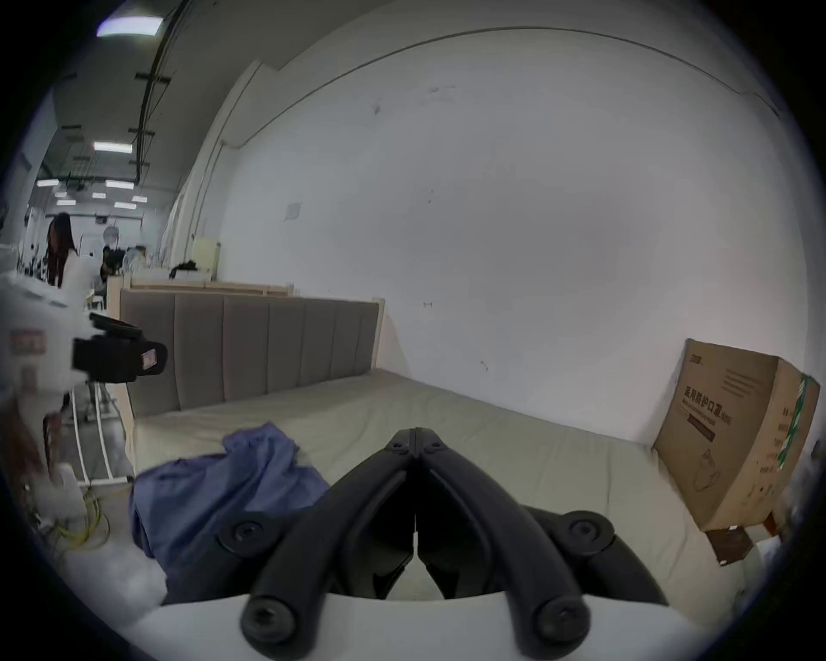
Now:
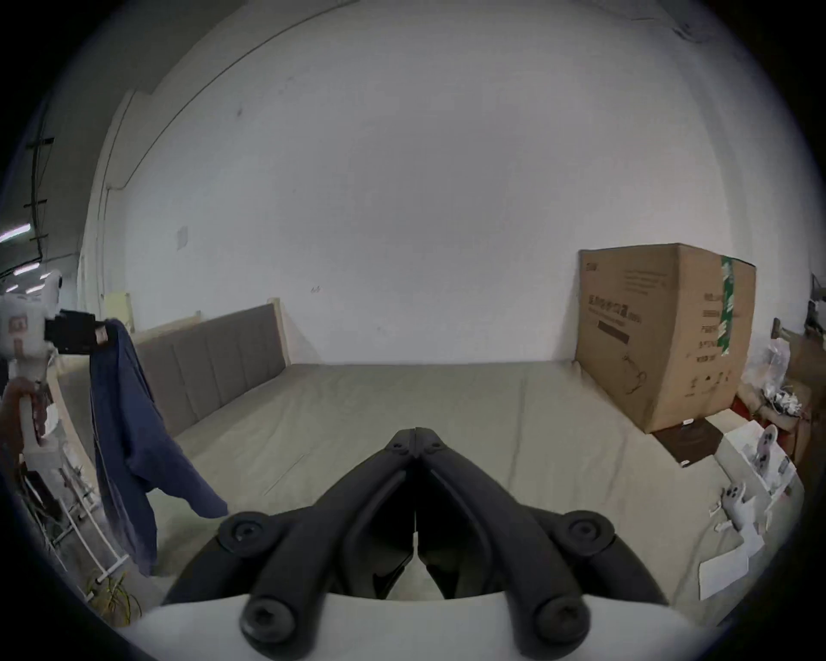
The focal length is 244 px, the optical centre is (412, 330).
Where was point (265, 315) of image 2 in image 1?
[367, 312]
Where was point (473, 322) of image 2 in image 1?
[577, 384]
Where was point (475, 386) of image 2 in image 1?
[566, 450]
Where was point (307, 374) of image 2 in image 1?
[394, 385]
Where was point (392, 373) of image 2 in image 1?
[483, 412]
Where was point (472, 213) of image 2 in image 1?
[605, 275]
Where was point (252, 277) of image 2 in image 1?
[361, 270]
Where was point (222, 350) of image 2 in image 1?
[317, 332]
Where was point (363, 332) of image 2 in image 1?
[464, 362]
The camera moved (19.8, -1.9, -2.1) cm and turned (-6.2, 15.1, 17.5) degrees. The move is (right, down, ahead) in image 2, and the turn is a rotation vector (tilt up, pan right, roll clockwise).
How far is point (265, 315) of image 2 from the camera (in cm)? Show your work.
In image 1: (367, 312)
Lens distortion: too large to triangulate
Depth by eye: about 110.7 cm
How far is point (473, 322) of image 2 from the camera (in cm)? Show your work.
In image 1: (577, 384)
Lens distortion: too large to triangulate
Depth by eye: about 104.4 cm
